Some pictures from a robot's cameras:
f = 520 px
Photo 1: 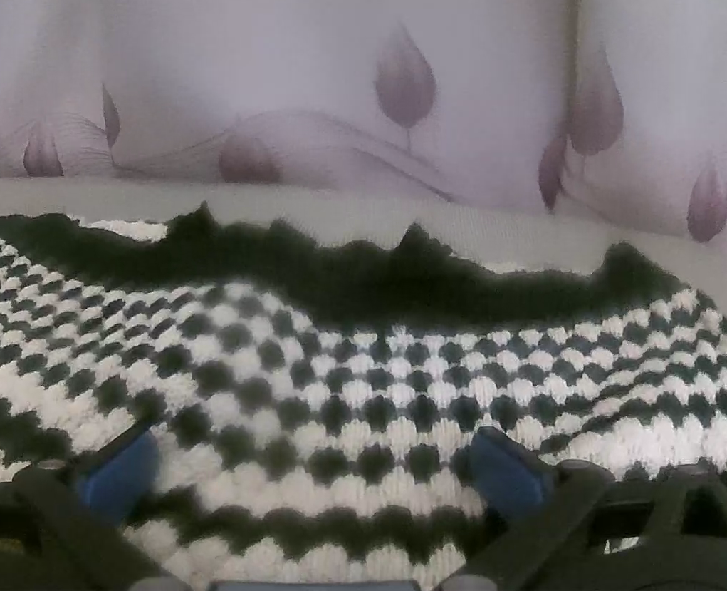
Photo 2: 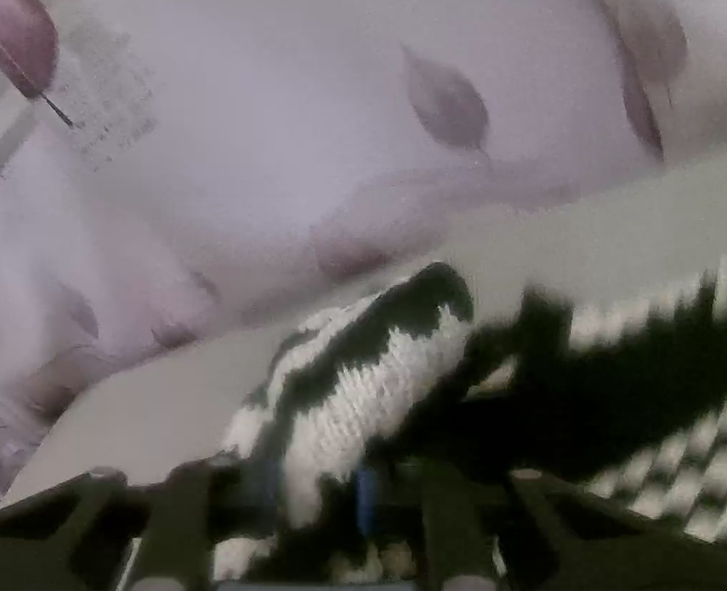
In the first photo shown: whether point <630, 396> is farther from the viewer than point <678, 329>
No
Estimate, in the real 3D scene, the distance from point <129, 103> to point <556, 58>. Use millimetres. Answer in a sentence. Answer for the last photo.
It comes to 330 mm.
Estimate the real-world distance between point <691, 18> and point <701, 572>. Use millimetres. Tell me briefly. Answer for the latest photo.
357 mm
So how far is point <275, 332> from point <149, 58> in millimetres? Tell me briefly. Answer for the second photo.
roughly 264 mm
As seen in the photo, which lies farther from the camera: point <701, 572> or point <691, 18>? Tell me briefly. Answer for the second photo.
Probably point <691, 18>.
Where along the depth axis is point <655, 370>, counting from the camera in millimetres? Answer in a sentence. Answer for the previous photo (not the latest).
It's 175 mm away.
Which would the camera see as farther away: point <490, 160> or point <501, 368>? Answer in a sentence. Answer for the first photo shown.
Point <490, 160>, it's more distant.
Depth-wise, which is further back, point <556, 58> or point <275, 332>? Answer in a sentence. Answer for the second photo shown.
Point <275, 332> is farther.
